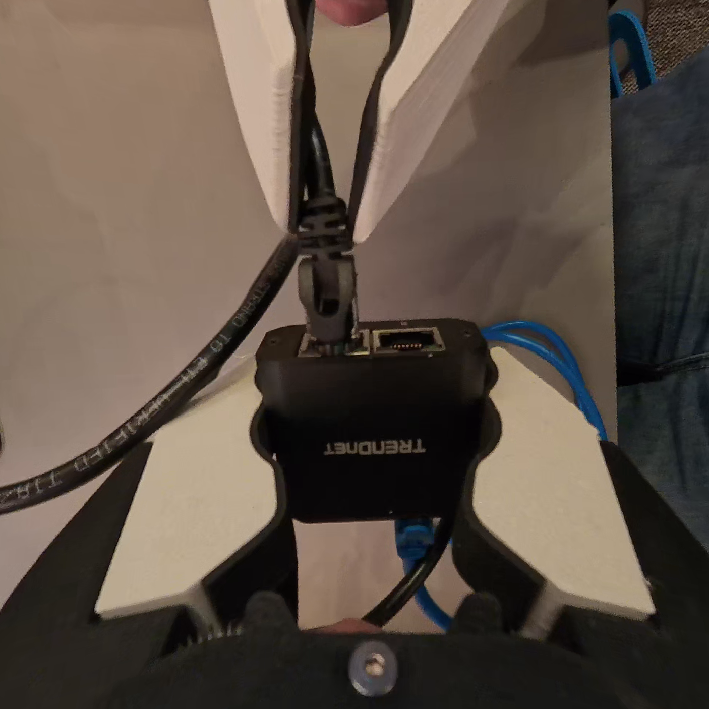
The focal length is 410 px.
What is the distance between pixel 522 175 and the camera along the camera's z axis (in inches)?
10.15

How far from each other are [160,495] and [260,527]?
22 mm

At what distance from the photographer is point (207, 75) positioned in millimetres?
272

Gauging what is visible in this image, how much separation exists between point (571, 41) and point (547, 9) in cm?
2.3

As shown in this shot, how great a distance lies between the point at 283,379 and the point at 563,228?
23.9 centimetres

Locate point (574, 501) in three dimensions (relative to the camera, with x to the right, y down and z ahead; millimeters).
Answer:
(40, 27, 70)

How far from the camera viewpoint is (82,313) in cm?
30.0

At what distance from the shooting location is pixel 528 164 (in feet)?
0.841

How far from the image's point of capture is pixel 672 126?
29.3 cm

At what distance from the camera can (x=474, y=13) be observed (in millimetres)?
74

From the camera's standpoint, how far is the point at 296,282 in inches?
11.14

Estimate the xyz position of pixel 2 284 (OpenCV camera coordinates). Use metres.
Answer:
(-0.244, -0.046, 0.303)

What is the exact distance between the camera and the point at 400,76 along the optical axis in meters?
0.074

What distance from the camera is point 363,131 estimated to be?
80 mm

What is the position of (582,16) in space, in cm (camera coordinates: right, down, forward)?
(13.3, -19.3, 24.4)

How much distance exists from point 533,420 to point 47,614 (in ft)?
0.311

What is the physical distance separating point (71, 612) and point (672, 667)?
8.2cm
